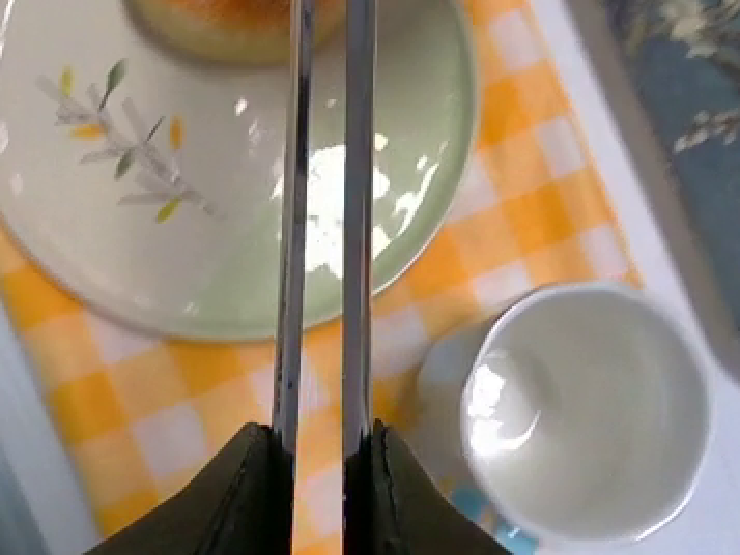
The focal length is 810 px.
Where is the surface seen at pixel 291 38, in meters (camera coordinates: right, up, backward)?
(-0.031, 0.092, -0.324)

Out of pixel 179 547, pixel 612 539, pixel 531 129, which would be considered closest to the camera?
pixel 179 547

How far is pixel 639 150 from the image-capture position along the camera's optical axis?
379mm

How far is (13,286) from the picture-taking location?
12.93 inches

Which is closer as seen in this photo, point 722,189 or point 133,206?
point 133,206

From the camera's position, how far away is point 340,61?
34.9cm

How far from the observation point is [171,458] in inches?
12.85

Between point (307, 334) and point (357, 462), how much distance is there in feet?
0.72

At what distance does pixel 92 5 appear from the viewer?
343 mm

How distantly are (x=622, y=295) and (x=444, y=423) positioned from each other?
0.07m

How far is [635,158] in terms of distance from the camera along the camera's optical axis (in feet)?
1.24

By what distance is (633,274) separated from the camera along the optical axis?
1.190ft

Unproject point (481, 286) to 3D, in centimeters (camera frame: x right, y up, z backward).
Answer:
(4.9, -0.5, -35.7)

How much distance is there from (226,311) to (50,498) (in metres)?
0.11

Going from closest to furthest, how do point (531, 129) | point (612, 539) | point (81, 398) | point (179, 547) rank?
1. point (179, 547)
2. point (612, 539)
3. point (81, 398)
4. point (531, 129)

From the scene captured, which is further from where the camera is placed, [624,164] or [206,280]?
[624,164]

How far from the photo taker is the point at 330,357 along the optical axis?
1.125ft

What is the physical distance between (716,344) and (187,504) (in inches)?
12.95

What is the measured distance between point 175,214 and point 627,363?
0.19 m

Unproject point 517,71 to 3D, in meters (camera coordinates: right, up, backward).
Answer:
(0.064, 0.090, -0.365)

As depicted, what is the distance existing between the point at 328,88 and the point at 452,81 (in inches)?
2.13

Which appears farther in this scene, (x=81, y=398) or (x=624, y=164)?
(x=624, y=164)

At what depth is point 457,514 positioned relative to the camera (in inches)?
3.90
